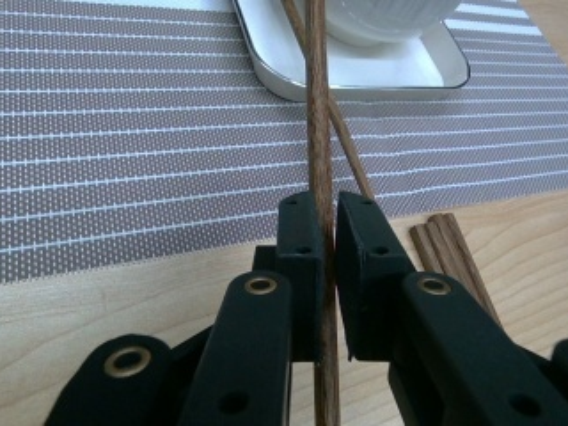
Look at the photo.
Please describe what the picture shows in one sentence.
A black gripper holds a thin brown wooden stick above a light wooden table, with a striped placemat, a white dish with a dark rim, a white bowl and more brown sticks nearby.
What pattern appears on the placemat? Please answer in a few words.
Thin, light stripes
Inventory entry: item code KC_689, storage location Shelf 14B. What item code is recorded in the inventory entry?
KC_689
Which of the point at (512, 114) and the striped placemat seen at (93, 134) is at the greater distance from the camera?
the point at (512, 114)
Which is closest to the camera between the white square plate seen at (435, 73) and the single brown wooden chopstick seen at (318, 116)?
the single brown wooden chopstick
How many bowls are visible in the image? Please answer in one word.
One
